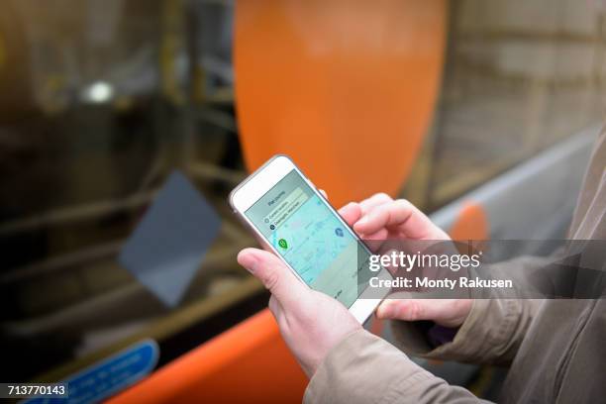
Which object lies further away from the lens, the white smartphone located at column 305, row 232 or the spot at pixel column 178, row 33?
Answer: spot at pixel column 178, row 33
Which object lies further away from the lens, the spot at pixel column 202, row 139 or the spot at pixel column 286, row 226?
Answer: spot at pixel column 202, row 139
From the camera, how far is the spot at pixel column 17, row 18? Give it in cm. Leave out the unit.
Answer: 70.6
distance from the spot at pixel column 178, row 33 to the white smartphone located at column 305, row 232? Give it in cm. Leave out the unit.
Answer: 31.5
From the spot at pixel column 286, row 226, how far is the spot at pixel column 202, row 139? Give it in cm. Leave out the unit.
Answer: 27.8
